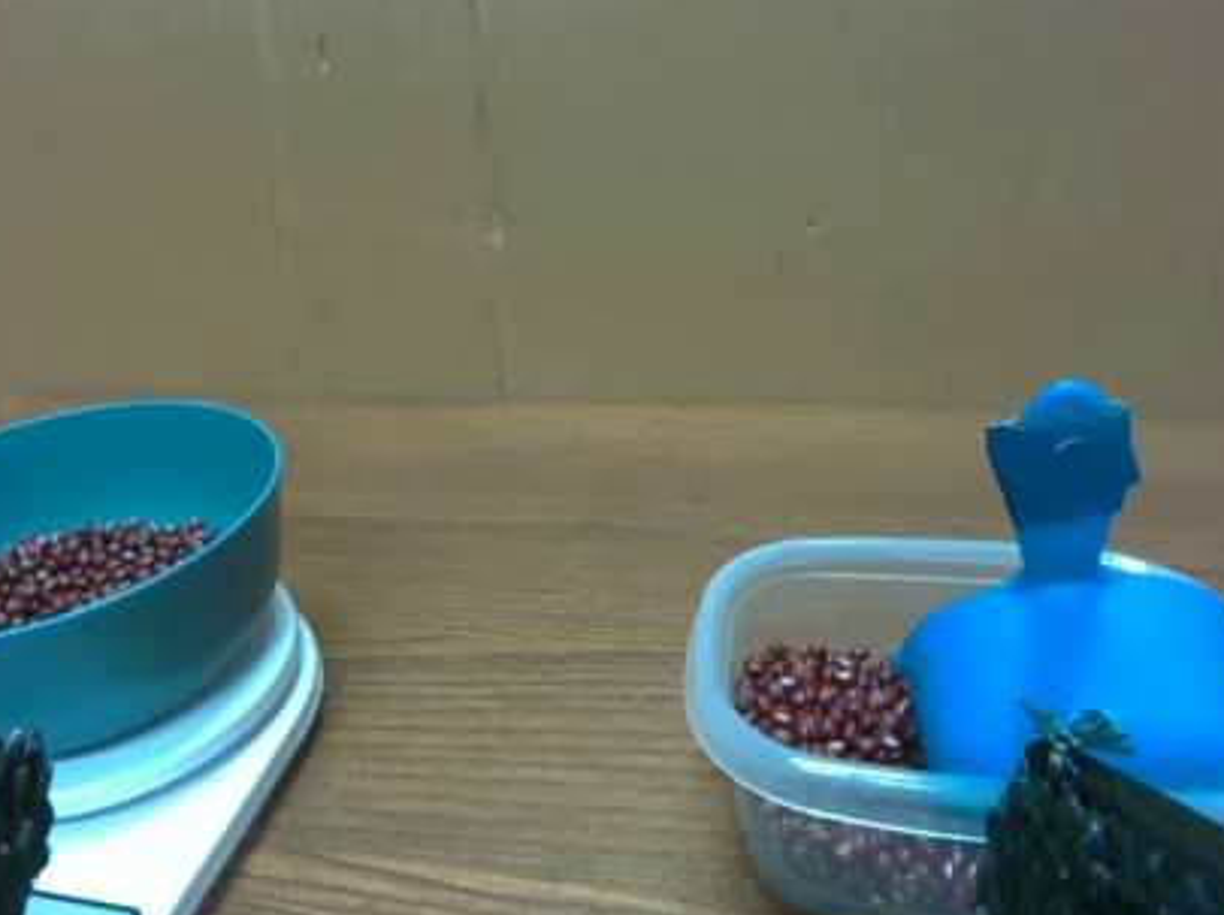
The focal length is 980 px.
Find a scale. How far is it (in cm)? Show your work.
Location: (161, 795)
Endpoints: (102, 749), (247, 842)
Span in pixels = √((247 - 102)² + (842 - 749)²) = 172 px
Actual span ≈ 5.6 cm
Depth = focal length · actual span / span in pixels = 980 · 5.6 / 172 = 31.9 cm
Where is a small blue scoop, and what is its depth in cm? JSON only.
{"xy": [1107, 641], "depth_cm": 23.8}
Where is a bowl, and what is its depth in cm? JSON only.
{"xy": [80, 674], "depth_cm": 29.1}
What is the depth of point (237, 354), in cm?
69.1
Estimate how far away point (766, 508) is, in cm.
50.5
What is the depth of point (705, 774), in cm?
34.2
